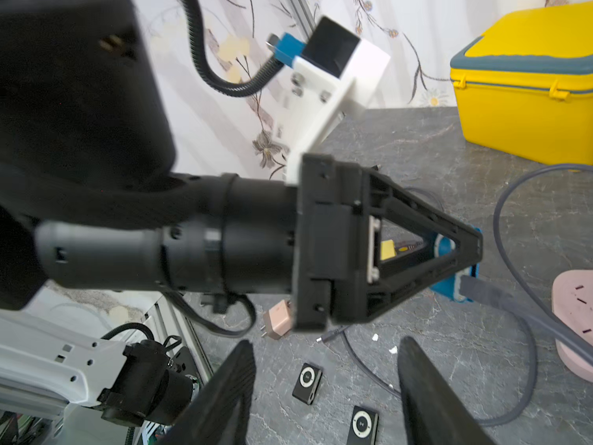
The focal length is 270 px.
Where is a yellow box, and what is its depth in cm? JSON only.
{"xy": [556, 77], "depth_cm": 32.2}
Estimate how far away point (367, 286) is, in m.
0.12
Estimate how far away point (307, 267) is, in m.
0.10
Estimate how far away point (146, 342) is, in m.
0.39
